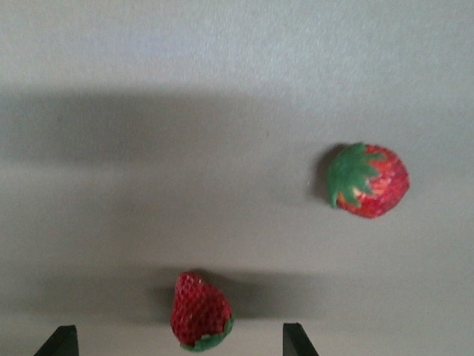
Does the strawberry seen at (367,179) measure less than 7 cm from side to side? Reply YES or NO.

YES

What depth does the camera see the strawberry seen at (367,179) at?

Maybe 13.3 cm.

